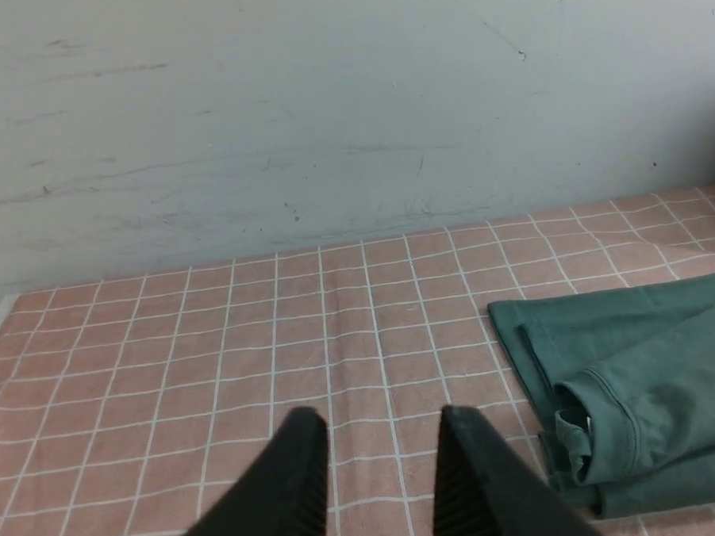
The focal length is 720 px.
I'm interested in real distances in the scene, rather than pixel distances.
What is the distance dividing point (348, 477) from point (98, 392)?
0.827 ft

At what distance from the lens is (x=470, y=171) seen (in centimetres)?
77.4

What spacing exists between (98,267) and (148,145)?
0.541 feet

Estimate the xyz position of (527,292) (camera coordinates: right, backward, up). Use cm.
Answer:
(16.2, -67.9, -2.4)

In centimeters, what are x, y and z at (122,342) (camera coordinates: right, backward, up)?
(-22.3, -68.5, -7.1)

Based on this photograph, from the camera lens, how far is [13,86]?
651 mm

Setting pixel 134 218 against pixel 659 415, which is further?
pixel 134 218

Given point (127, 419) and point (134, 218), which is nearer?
point (127, 419)

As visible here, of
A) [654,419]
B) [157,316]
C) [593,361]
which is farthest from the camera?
[157,316]

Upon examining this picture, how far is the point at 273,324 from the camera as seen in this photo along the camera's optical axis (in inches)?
26.86

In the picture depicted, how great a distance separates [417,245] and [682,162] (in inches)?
12.33

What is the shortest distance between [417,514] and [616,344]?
231 mm

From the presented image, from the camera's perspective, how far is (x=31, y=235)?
75.2 cm

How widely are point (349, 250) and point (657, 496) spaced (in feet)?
1.397

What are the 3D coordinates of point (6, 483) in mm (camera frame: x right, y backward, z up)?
(-263, -543, -162)

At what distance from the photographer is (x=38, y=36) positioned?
626 mm

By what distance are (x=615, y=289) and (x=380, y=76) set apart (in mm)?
299

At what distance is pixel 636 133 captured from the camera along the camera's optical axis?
77.0 centimetres

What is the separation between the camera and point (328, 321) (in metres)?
0.674

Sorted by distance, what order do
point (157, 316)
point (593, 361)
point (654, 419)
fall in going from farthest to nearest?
point (157, 316) > point (593, 361) > point (654, 419)

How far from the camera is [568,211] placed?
2.659ft

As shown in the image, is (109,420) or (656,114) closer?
(109,420)

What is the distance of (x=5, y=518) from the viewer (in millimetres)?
514
